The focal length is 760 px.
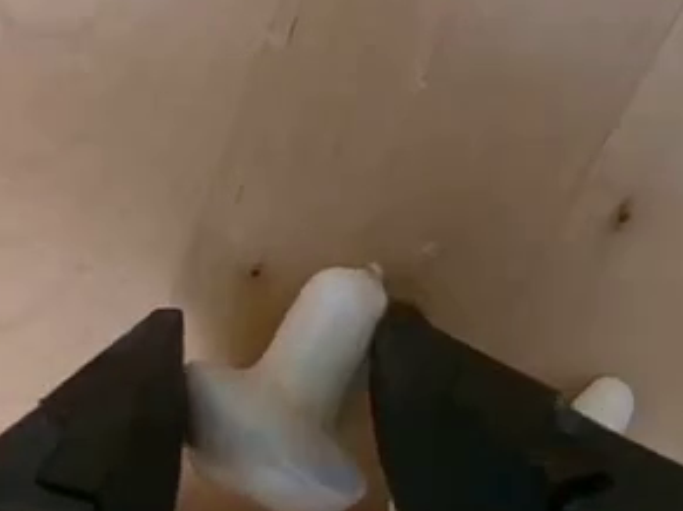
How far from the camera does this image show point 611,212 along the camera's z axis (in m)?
0.111

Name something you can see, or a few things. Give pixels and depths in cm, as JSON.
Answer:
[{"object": "whitish garlic bulb", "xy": [282, 406], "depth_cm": 10.5}]

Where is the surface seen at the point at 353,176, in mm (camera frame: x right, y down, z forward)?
(1, -11, 106)

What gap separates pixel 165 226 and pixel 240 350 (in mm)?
23

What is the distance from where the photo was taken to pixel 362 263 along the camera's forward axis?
11.2 cm

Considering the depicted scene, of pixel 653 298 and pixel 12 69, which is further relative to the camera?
pixel 653 298

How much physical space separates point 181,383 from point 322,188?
33 mm

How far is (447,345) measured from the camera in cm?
9.4

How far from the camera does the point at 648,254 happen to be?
0.114 metres

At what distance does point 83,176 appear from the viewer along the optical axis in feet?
0.341

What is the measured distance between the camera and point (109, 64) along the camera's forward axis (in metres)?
0.097

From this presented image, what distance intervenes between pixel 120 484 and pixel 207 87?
5.6 cm

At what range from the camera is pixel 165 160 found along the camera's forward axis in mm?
104

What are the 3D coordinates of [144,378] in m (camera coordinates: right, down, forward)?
(-0.021, 0.013, 0.078)

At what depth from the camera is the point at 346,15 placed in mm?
97

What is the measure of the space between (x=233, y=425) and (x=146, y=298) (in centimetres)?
2.4
